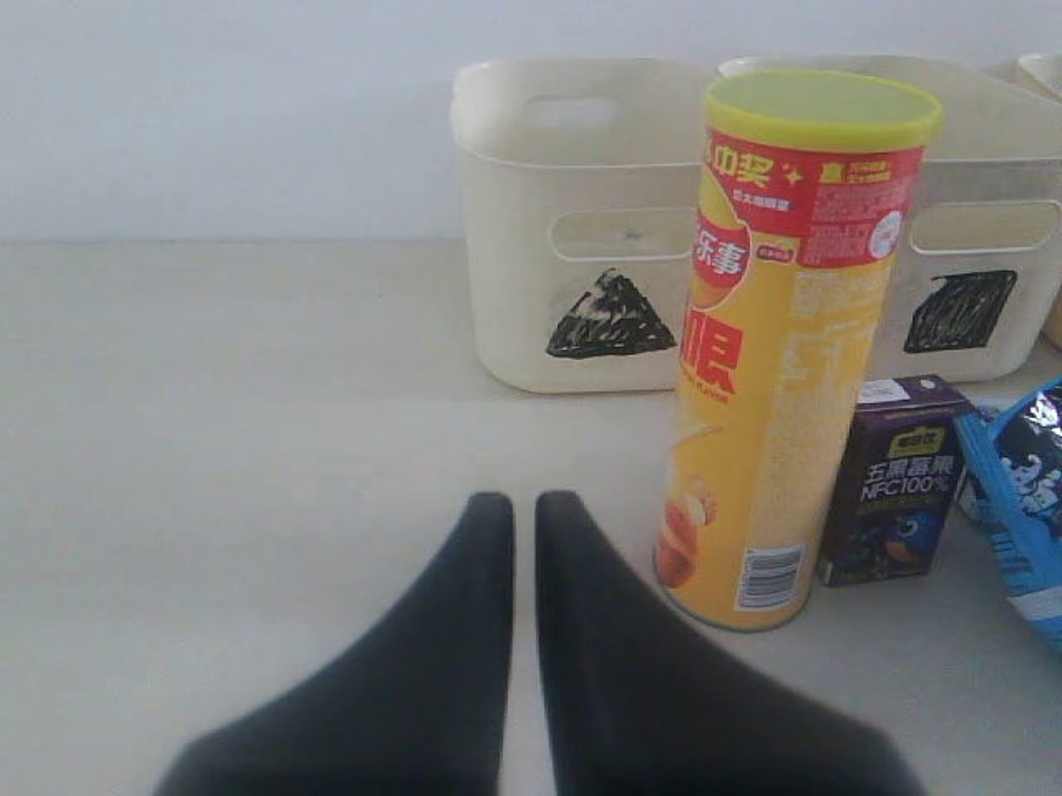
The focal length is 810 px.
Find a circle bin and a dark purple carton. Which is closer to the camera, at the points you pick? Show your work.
Circle bin: at (576, 150), depth ≈ 63.9 cm
Dark purple carton: at (901, 465), depth ≈ 32.0 cm
Comparison: 32.0 < 63.9
Answer: dark purple carton
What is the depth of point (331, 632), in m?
0.34
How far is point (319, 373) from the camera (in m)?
0.51
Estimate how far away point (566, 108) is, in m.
0.62
